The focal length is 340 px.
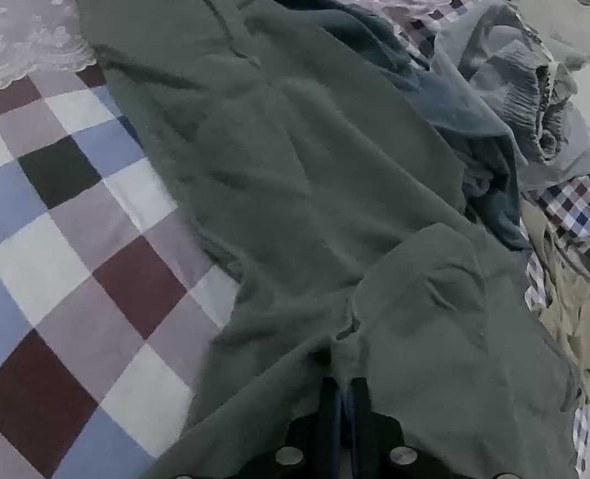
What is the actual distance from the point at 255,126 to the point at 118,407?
10.1 cm

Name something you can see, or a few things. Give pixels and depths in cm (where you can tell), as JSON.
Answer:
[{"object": "checked bedcover", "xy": [40, 271]}, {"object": "green garment", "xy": [290, 183], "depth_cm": 12.8}]

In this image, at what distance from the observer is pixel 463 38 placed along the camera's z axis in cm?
41.3

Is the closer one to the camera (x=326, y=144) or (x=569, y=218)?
(x=326, y=144)

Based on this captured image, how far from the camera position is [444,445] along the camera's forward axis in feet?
0.387

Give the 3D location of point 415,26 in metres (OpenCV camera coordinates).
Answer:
(0.181, -0.367, 0.465)

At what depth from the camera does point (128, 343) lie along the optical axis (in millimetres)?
80

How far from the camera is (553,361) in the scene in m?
0.231

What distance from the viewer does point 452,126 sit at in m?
0.205

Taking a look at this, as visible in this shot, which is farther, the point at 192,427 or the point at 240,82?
the point at 240,82

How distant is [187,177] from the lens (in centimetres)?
12.0

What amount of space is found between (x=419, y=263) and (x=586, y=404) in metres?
0.557

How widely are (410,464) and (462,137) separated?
8.33 inches

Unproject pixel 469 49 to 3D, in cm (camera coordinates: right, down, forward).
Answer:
(25.4, -31.4, 42.5)

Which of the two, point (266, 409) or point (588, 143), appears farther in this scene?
point (588, 143)

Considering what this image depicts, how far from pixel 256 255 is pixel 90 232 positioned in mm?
59

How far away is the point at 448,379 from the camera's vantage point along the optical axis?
0.138 metres

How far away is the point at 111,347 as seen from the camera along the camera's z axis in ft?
0.248
